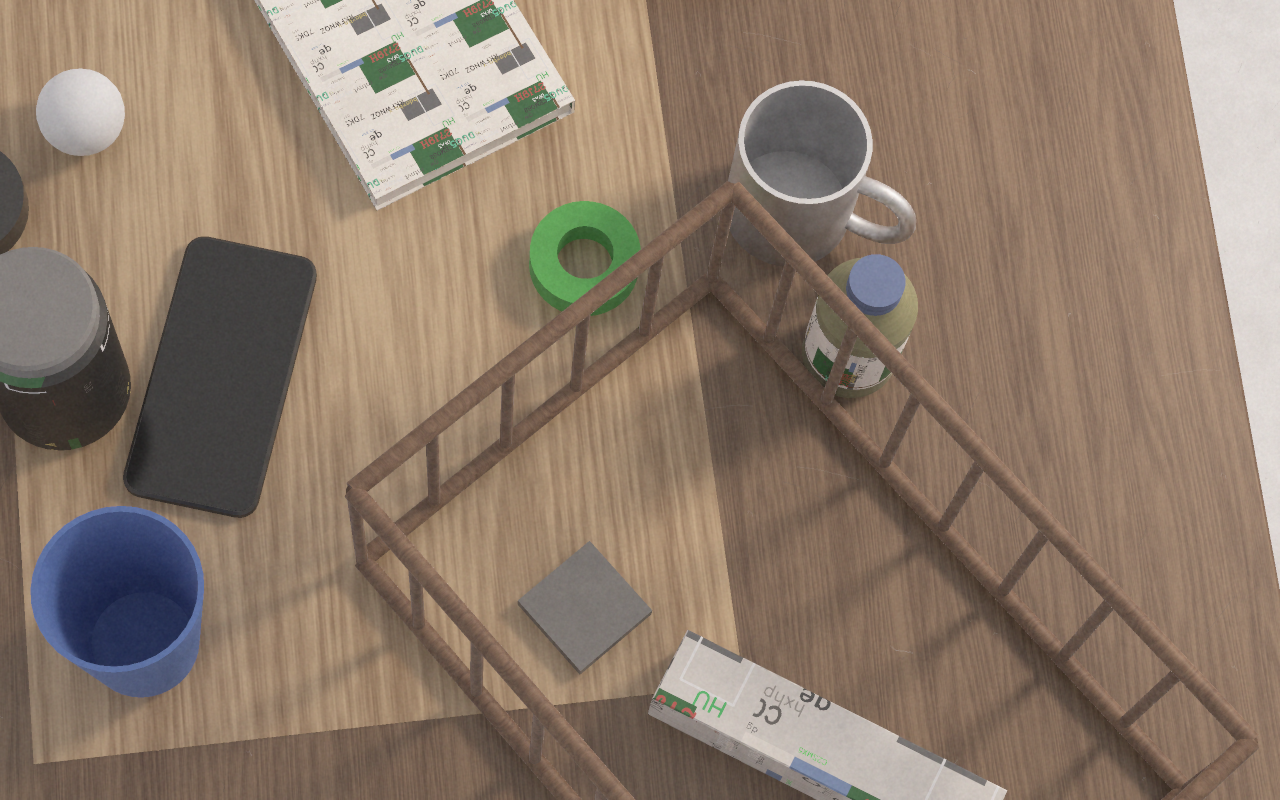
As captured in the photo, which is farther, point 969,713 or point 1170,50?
point 1170,50

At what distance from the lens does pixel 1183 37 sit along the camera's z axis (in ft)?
8.443

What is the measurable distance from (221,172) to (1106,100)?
0.519m

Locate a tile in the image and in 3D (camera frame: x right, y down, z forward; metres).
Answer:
[584, 607], at (-0.030, 0.113, 1.476)

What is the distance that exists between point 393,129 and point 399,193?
3.7cm

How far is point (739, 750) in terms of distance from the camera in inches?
56.73

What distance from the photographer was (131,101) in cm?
156.6

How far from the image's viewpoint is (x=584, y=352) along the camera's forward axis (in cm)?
145.5

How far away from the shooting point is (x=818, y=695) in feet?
4.713

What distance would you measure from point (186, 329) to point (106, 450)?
81 millimetres

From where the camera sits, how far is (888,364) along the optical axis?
1.392 metres

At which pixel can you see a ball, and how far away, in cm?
(80,112), 151.1 cm

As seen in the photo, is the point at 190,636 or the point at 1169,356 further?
the point at 1169,356

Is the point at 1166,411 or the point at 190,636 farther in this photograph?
the point at 1166,411

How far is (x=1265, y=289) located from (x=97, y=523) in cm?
141.3

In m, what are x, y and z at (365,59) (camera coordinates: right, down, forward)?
(-0.158, -0.196, 1.564)

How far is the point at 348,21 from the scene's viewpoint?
5.156 ft

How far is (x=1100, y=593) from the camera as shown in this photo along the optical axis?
1.361 meters

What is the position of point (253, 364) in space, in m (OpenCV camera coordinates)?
(-0.215, -0.020, 1.510)
